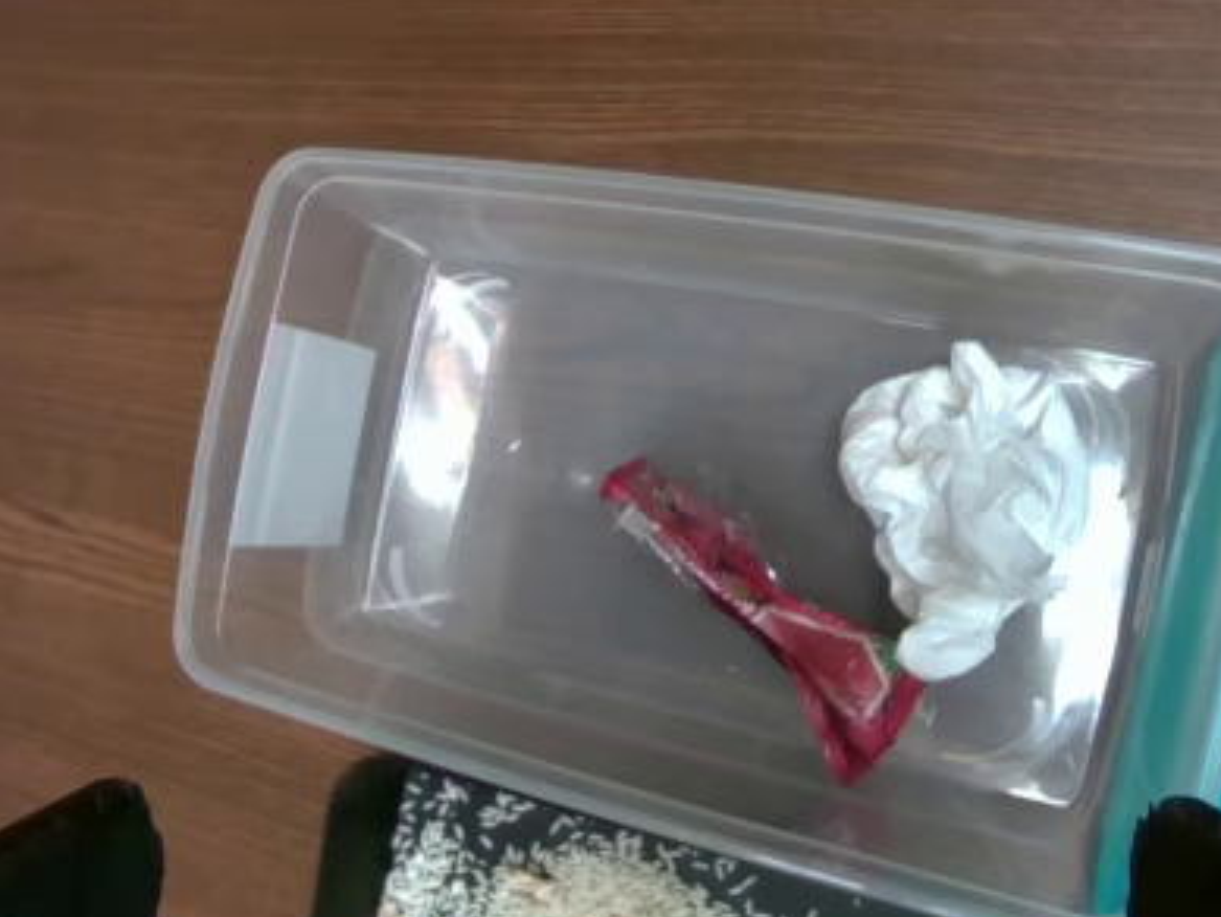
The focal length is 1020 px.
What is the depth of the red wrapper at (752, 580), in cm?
35.7
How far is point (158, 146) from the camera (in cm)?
49.7
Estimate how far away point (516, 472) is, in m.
0.423
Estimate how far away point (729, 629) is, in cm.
39.2
